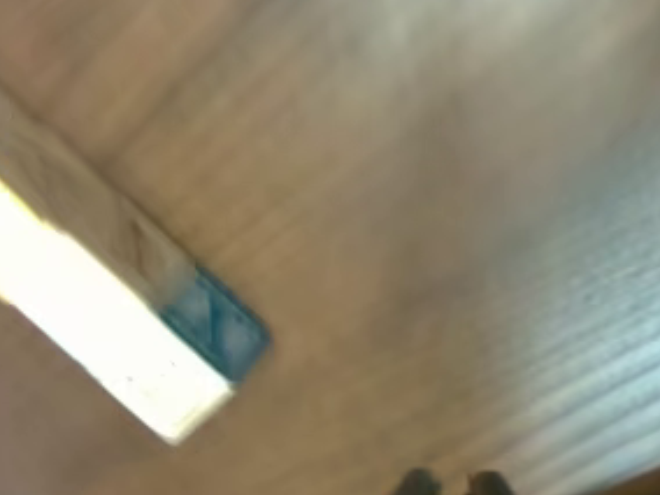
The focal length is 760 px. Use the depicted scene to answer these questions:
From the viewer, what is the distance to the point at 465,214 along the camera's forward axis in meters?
0.200

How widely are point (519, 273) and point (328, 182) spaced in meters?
0.058

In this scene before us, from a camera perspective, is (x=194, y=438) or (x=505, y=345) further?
(x=194, y=438)

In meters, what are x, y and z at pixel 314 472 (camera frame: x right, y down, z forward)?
(-0.004, 0.074, 0.253)

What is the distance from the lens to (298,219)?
0.712 ft

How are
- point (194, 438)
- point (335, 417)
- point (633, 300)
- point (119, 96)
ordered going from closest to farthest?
point (633, 300) → point (119, 96) → point (335, 417) → point (194, 438)

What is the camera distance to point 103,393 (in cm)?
26.6

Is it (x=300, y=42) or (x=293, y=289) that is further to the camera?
(x=293, y=289)

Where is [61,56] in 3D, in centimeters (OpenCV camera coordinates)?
(-7.2, -5.2, 21.9)

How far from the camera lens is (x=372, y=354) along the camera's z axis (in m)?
0.227

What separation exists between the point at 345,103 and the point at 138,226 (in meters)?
0.073

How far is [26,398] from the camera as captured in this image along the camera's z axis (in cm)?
27.8

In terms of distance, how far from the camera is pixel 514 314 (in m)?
0.208

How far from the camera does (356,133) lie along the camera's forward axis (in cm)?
20.1

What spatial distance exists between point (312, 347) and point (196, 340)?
3.7 centimetres

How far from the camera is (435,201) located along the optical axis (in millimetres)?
202

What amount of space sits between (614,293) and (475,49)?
0.247 ft

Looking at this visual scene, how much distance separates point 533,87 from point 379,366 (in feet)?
0.313

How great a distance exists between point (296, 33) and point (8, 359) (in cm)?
15.5

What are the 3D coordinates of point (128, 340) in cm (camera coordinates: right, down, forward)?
(-5.3, 2.5, 21.4)

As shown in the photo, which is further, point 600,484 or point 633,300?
point 600,484

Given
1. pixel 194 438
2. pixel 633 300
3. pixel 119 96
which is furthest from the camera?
pixel 194 438

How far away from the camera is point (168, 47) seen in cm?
20.8
